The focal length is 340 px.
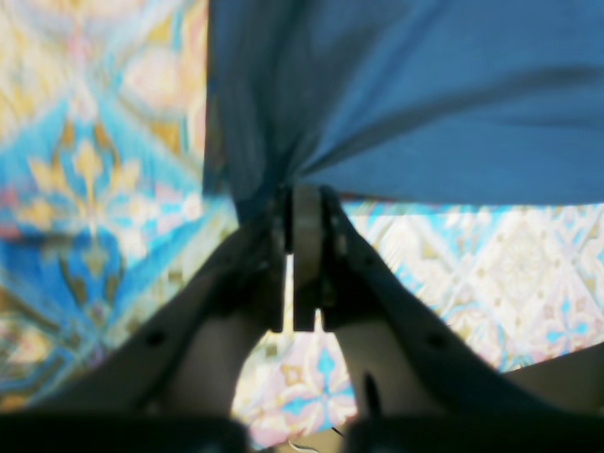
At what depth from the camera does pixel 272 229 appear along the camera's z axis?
97 millimetres

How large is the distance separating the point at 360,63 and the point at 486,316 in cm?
21.3

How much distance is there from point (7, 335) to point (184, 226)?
92 millimetres

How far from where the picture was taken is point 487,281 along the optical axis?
268 mm

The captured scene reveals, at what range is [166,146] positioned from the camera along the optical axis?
0.176 m

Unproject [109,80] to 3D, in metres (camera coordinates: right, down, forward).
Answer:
(-0.094, -0.071, 0.167)

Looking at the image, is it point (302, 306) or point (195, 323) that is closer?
point (195, 323)

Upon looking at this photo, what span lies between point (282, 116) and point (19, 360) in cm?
17.6

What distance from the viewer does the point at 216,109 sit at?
0.606 feet

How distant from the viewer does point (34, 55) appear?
0.509ft

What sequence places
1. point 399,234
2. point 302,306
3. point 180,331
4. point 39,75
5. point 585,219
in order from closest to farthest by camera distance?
point 180,331 → point 302,306 → point 39,75 → point 399,234 → point 585,219

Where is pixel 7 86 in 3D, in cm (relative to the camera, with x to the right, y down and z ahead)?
(-13.2, -6.3, 15.2)

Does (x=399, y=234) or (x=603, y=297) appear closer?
(x=399, y=234)

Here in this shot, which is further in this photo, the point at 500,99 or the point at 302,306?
the point at 500,99

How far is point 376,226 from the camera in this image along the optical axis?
221 mm

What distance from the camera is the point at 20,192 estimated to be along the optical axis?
6.11 inches

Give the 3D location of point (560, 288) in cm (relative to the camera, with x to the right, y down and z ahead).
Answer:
(23.4, 5.6, 30.6)

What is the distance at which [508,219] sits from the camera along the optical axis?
27.4 centimetres

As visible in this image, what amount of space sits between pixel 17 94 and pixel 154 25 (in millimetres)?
71

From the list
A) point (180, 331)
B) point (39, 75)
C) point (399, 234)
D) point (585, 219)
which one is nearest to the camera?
point (180, 331)

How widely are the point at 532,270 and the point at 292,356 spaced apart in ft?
0.730

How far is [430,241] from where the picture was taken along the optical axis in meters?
0.244

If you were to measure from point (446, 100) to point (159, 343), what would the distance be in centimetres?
24.0
